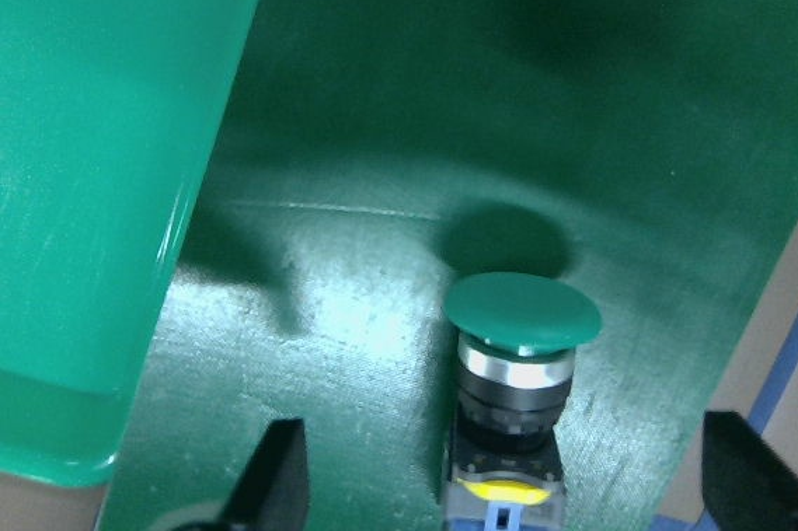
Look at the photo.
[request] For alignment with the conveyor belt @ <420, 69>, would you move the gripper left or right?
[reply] Looks like left.
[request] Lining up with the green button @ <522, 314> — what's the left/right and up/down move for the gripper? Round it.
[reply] Shift it 0 inches right and 1 inch up.
